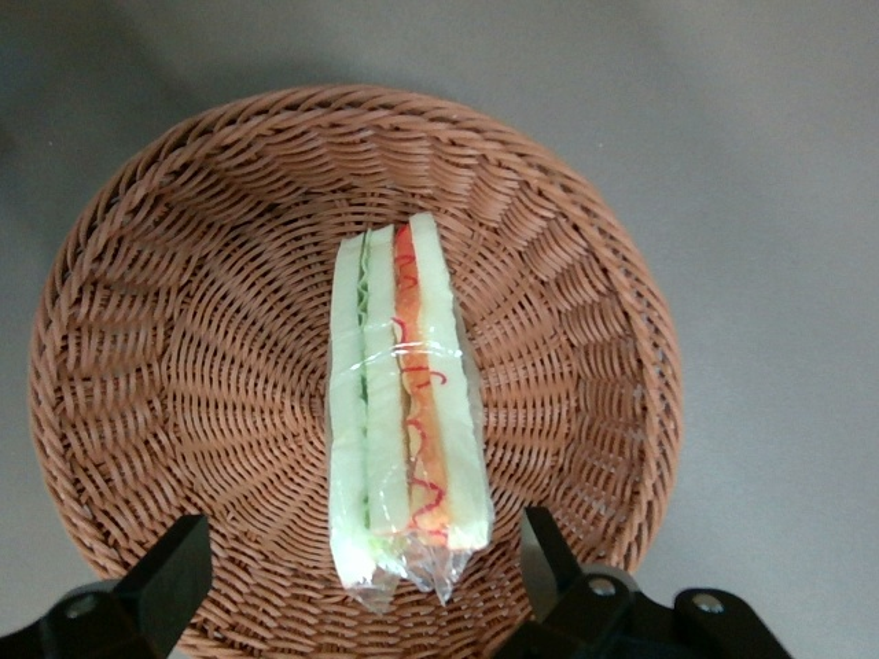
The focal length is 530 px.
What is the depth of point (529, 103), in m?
0.261
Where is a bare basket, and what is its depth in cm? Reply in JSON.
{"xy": [181, 330], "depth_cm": 27.0}
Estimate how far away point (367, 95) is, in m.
0.209
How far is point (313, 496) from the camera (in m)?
0.289
